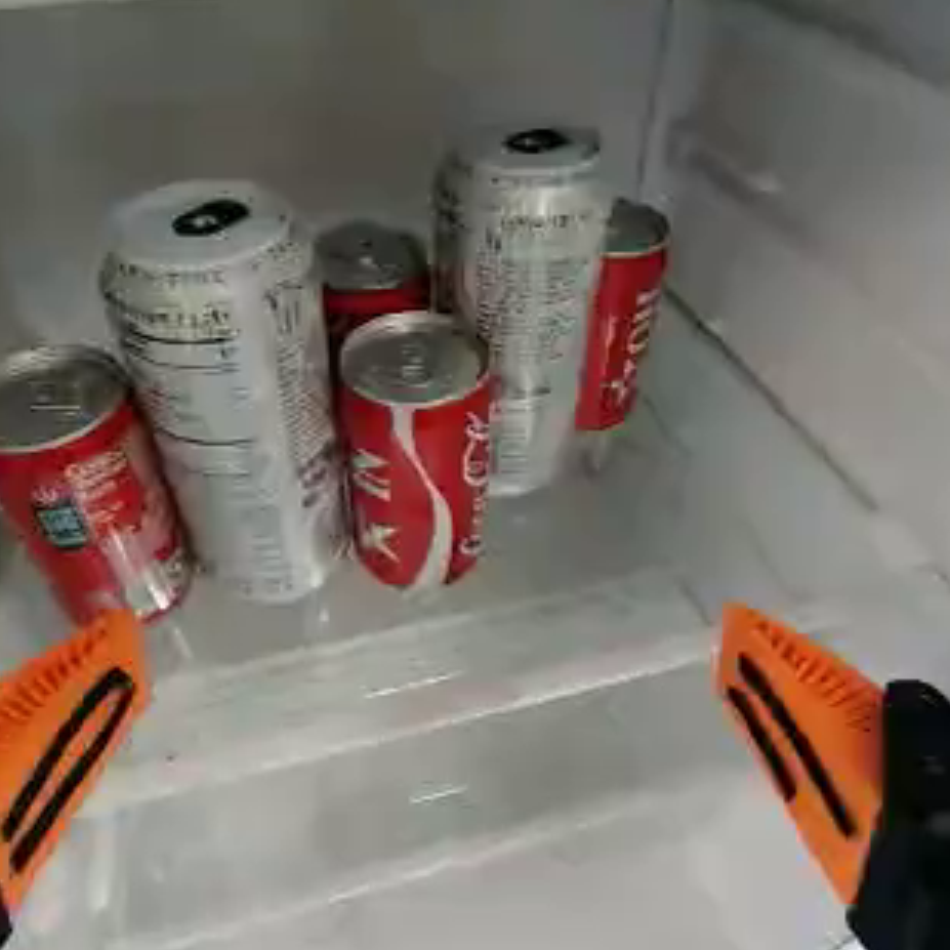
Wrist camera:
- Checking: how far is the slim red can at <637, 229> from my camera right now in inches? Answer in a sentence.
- The slim red can at <637, 229> has a depth from the camera of 12.8 in.
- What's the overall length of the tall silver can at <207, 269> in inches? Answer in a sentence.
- The longest side of the tall silver can at <207, 269> is approximately 6.1 in.
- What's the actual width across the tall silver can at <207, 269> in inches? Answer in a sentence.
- The tall silver can at <207, 269> is approximately 2.4 in in width.
